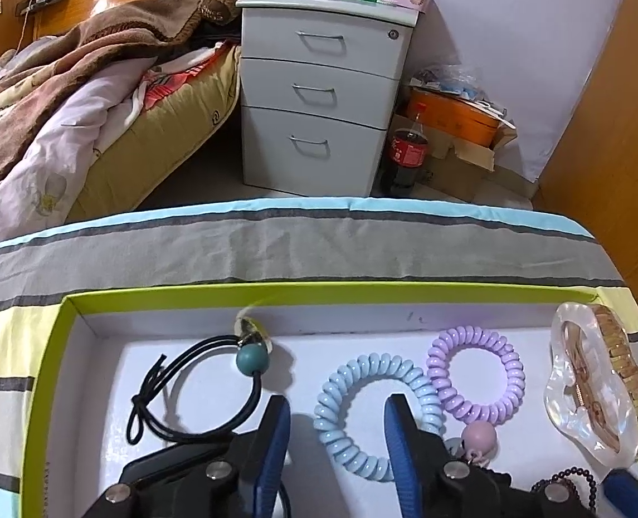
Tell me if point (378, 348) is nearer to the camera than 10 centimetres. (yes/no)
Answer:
no
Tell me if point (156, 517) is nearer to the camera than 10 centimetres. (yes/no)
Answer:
yes
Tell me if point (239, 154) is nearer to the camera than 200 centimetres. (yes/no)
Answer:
yes
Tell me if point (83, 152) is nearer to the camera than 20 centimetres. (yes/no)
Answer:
no
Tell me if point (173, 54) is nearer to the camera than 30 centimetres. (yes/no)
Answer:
no
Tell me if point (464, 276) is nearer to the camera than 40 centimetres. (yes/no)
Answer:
yes
